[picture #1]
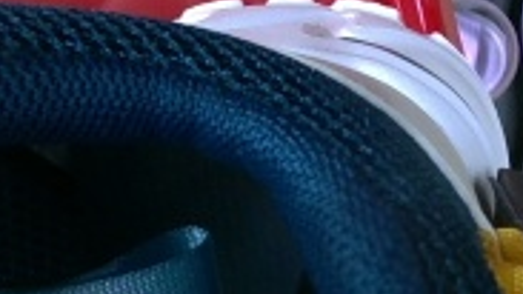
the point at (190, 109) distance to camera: 7.3 cm.
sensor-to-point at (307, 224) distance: 6.9 cm.
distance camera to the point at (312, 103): 7.1 cm.
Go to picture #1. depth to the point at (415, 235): 6.4 cm.
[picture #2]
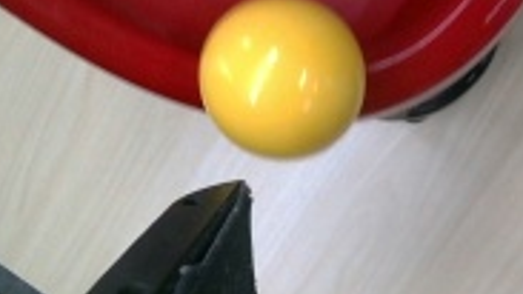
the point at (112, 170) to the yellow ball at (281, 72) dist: 42.4 cm.
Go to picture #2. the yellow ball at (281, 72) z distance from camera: 11.0 cm.
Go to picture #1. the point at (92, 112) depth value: 7.4 cm.
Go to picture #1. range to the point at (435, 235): 6.4 cm.
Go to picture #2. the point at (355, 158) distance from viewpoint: 45.8 cm.
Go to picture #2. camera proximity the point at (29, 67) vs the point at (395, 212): The point at (395, 212).
